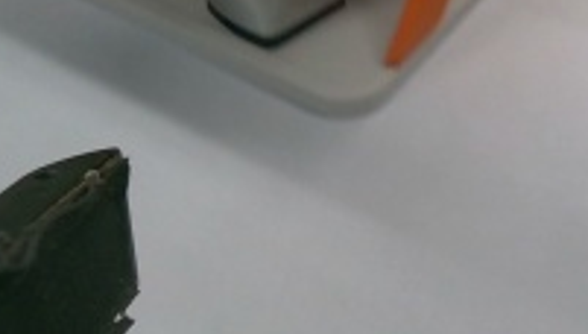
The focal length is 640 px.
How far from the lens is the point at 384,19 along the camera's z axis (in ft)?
0.979

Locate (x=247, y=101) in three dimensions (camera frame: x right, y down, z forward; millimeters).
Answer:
(-20, -29, 286)

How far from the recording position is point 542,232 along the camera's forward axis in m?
0.227

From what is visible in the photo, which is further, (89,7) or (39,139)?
(89,7)

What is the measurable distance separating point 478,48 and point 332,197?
109 millimetres

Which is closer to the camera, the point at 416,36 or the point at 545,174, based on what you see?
the point at 545,174

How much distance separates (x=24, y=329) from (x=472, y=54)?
0.257 meters

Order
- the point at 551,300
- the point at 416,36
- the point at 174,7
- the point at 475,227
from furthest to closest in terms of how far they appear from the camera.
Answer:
the point at 174,7 → the point at 416,36 → the point at 475,227 → the point at 551,300

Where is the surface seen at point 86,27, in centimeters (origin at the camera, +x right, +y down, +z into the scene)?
(-10.2, -7.0, 33.1)

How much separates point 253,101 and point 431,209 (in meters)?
0.096

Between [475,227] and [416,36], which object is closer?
[475,227]

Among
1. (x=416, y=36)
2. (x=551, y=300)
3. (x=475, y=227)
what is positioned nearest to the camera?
(x=551, y=300)

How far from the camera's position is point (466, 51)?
29.2 centimetres

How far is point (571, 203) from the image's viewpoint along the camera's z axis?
233mm

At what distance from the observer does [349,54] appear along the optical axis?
0.284 metres

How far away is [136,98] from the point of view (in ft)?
0.965

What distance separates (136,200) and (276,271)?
2.55 inches

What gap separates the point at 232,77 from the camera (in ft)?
0.972

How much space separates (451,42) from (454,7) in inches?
0.78

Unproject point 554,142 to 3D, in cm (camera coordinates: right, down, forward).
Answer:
(10.8, -1.0, 25.2)

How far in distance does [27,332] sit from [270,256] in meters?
0.165

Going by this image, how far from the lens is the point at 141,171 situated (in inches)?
10.49

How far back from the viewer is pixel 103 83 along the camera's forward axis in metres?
0.303
